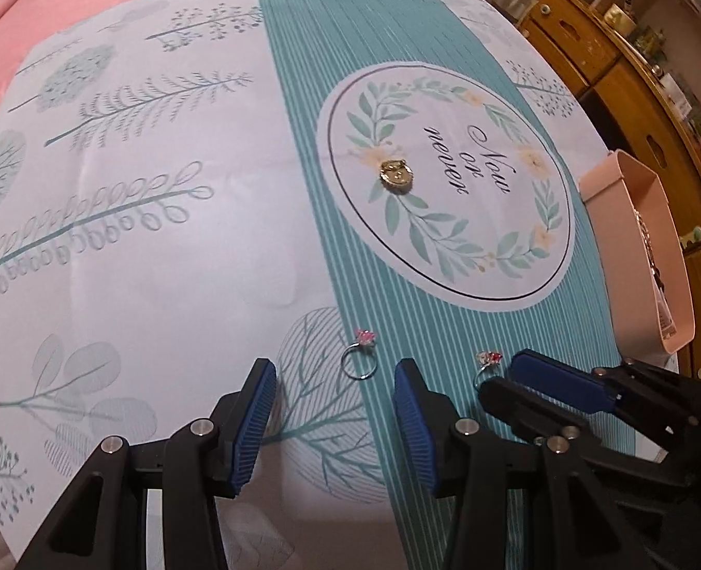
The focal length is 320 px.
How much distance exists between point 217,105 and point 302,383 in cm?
16.9

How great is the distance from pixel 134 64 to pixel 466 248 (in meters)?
0.279

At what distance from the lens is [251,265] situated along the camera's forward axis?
144mm

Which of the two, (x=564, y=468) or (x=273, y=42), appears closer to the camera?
(x=564, y=468)

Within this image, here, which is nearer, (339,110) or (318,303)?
(318,303)

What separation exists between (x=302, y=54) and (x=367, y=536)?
0.306 metres

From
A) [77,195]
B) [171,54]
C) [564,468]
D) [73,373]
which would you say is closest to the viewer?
[564,468]

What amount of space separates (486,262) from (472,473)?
13.5cm

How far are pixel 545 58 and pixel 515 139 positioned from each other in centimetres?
86.0

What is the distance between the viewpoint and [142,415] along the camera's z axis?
0.115 meters

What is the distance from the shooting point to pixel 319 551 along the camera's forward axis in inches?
4.52

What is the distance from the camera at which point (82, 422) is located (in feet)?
0.344

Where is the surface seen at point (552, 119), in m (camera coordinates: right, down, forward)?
(0.206, -0.164, 0.241)

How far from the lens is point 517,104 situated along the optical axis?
0.231m

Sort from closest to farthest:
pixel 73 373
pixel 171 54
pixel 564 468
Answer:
pixel 564 468 → pixel 73 373 → pixel 171 54

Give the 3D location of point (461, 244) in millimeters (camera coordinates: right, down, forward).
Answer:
(63, -22, 172)

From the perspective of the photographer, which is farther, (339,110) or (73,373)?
(339,110)

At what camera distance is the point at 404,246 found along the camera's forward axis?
16.4cm

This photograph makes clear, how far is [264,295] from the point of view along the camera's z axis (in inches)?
5.60

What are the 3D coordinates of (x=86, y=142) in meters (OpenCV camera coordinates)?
(-0.172, -0.093, 0.139)

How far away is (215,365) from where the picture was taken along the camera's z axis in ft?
0.425

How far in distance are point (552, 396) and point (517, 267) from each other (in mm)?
83

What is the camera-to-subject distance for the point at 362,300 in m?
0.152
